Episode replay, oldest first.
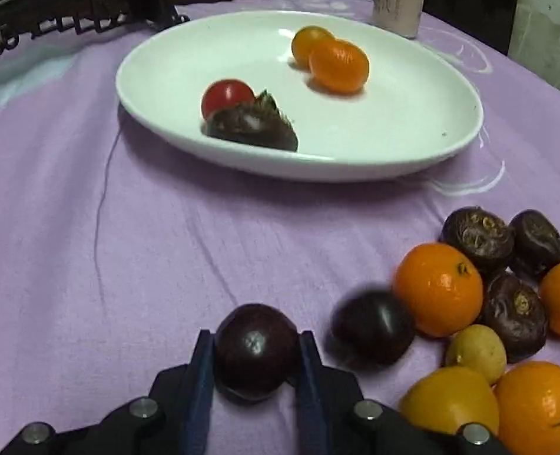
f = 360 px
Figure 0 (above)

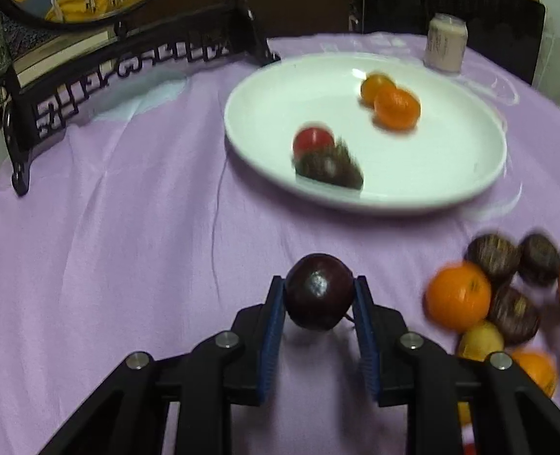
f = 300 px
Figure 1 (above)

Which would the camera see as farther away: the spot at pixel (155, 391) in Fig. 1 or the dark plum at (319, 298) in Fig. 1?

The dark plum at (319, 298) in Fig. 1.

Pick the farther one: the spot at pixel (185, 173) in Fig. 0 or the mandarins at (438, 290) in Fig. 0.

The spot at pixel (185, 173) in Fig. 0.

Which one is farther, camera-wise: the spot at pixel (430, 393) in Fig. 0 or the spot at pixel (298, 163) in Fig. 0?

The spot at pixel (298, 163) in Fig. 0.

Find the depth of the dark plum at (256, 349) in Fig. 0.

10.4 centimetres.

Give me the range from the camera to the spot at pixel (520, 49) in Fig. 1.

85.9 centimetres.

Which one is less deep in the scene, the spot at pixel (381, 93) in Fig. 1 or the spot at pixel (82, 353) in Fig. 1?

The spot at pixel (82, 353) in Fig. 1.

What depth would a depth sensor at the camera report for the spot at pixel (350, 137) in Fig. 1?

25.4 centimetres.

